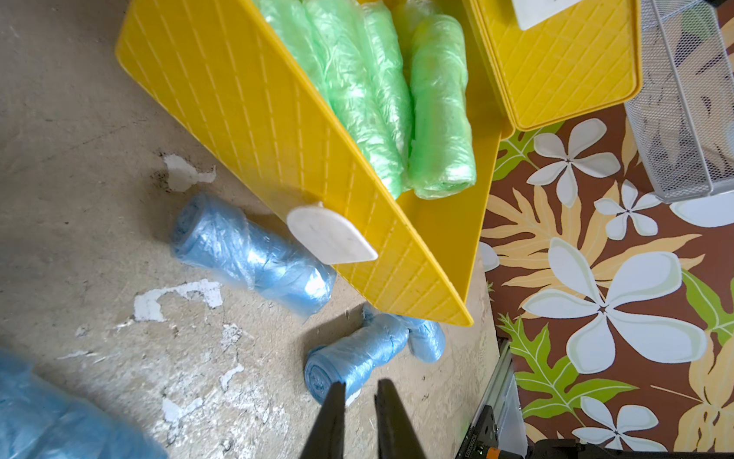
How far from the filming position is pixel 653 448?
0.547m

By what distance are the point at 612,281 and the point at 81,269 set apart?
2.395ft

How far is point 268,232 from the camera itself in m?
0.184

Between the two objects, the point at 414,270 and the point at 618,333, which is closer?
the point at 414,270

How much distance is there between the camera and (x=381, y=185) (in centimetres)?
10.4

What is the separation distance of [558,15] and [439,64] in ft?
0.251

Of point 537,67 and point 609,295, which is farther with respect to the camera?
point 609,295

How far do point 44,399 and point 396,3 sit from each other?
0.878 ft

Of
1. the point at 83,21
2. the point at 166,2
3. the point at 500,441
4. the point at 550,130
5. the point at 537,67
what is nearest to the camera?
the point at 166,2

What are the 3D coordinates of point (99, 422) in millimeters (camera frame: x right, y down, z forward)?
(-107, 72, 115)

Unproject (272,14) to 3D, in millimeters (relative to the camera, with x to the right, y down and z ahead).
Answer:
(-35, -75, 109)

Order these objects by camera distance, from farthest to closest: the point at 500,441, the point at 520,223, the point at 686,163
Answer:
the point at 520,223, the point at 500,441, the point at 686,163

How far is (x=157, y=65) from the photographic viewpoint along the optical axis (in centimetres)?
9.7

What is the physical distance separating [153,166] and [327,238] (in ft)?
0.381

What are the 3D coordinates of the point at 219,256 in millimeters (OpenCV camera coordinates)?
(-78, 13, 154)

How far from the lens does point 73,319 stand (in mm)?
130

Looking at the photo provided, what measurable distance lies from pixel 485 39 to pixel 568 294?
0.578 meters

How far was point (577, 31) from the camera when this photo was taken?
0.576 ft

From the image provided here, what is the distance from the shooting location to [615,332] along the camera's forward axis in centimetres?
55.8

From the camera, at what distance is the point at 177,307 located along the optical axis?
163mm

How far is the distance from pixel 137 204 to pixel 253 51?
0.124 m

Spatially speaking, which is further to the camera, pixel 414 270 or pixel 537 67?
pixel 537 67

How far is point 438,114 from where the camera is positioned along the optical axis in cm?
16.5
